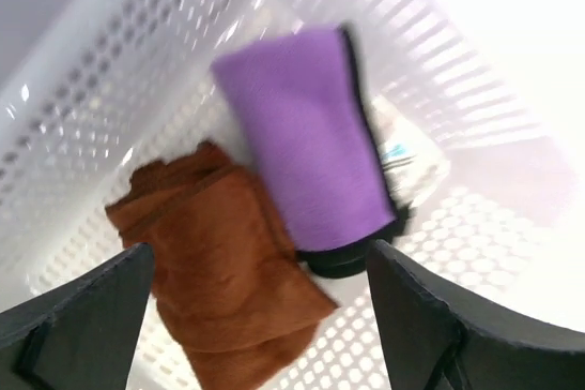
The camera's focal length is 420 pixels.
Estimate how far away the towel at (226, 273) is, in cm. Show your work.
Actual size ~ 14.6 cm
Endpoints: (164, 163), (281, 369)
Size in pixels = sqrt((281 - 164)**2 + (369 - 163)**2) = 237 px
Depth = focal length * actual size / size in pixels = 420 * 14.6 / 237 = 25.9 cm
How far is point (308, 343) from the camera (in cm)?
26.1
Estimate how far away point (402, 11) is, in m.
0.210
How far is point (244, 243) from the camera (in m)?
0.243
